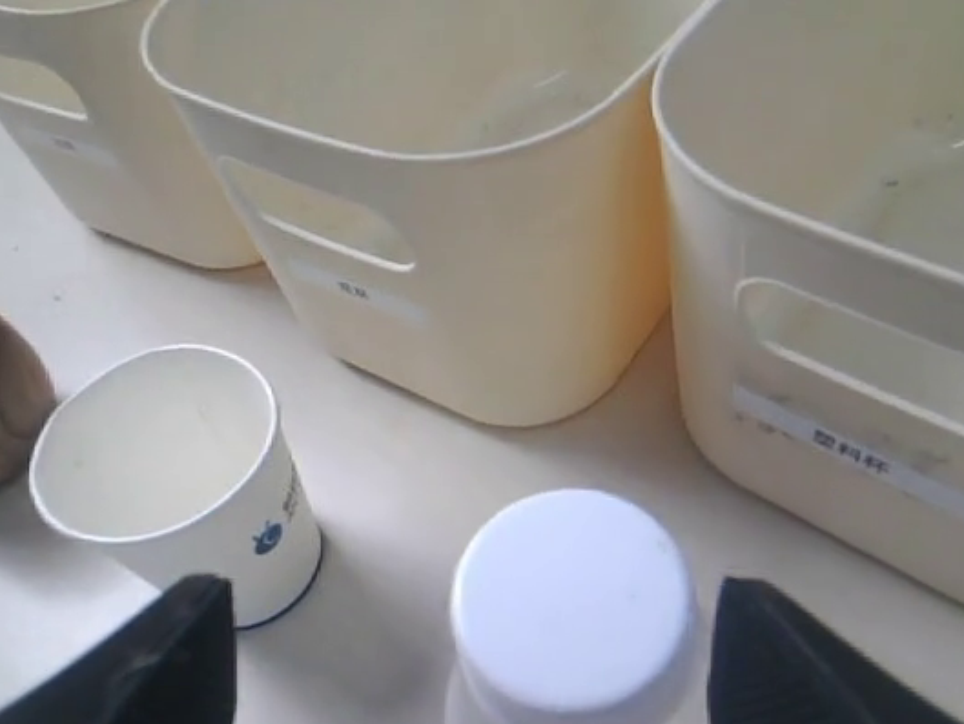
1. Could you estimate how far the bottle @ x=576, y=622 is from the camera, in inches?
5.4
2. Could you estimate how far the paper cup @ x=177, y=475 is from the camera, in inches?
12.8
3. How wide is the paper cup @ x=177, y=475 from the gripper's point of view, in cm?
9.6
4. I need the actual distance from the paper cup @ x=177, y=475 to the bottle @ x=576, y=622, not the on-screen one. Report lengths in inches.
8.9
